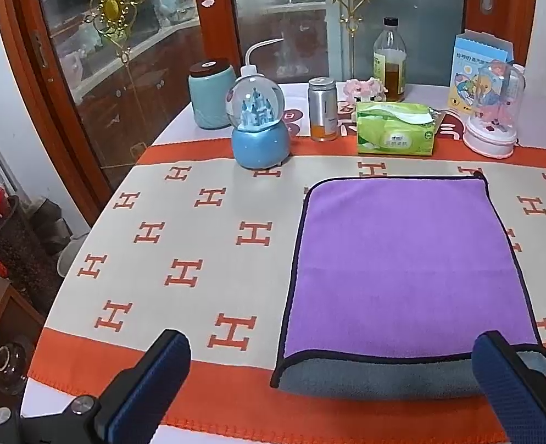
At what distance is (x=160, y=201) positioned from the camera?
1.857ft

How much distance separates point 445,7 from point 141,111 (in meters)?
1.005

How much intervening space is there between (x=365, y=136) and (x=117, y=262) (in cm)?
44.7

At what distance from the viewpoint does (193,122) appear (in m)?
0.775

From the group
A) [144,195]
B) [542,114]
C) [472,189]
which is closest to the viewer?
[472,189]

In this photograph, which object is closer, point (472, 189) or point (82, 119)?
point (472, 189)

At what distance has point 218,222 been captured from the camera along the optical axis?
50.3 centimetres

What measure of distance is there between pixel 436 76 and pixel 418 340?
797 millimetres

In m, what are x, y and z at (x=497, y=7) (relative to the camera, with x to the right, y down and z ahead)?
(0.546, -0.575, 0.599)

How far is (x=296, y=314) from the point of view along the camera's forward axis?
365mm

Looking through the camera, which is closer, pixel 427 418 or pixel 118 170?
pixel 427 418

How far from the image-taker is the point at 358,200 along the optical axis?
47.8cm

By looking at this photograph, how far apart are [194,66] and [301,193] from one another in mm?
397

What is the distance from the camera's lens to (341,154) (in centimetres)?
58.2

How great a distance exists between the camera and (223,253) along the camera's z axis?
1.495ft

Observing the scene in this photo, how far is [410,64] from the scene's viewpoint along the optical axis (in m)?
0.810

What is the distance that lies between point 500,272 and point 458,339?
0.117 meters

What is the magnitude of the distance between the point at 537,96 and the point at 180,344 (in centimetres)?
107.5

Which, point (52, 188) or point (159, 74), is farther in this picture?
point (52, 188)

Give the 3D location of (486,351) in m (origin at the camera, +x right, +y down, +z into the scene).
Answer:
(0.070, 0.044, 0.091)

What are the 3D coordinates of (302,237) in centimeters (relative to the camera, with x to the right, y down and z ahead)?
(3.9, 2.0, 44.7)

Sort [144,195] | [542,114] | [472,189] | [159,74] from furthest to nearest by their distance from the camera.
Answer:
1. [159,74]
2. [542,114]
3. [144,195]
4. [472,189]

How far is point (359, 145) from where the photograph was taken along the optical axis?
56.2 cm
